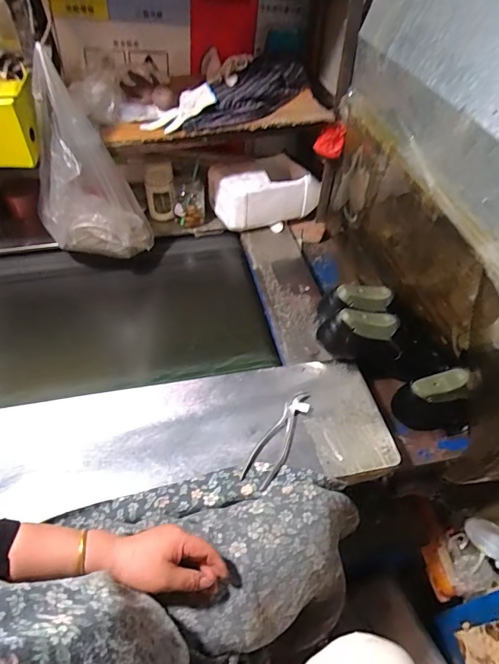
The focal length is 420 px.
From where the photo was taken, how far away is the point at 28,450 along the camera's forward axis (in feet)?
2.239

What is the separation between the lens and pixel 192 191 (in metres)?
1.066

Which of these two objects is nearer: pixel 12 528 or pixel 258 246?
pixel 12 528

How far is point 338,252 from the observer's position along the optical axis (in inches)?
44.11

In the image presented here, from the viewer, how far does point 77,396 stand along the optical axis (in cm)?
73.5

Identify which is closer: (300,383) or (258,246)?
(300,383)

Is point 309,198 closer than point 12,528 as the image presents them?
No

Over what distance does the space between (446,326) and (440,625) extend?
2.289 ft

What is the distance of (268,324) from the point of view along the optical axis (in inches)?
35.07

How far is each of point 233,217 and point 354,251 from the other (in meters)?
0.326

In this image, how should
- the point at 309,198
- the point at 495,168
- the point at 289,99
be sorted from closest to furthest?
the point at 495,168 → the point at 289,99 → the point at 309,198

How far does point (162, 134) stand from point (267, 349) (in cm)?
50.0

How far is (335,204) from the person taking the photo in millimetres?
1096

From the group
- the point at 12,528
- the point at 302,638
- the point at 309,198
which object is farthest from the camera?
the point at 309,198

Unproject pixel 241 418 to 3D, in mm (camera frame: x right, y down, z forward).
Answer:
(-14, 147, 718)

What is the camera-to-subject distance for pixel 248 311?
93.2 centimetres

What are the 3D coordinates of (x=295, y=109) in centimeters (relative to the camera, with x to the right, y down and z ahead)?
(10.8, -52.3, 99.4)

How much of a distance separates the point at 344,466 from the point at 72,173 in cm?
70.3

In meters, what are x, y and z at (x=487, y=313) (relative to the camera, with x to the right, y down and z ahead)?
(0.396, -0.031, 0.708)

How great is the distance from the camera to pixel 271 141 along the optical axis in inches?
47.08

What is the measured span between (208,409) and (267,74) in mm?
747

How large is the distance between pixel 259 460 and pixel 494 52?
25.74 inches

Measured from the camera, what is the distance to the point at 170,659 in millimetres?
392
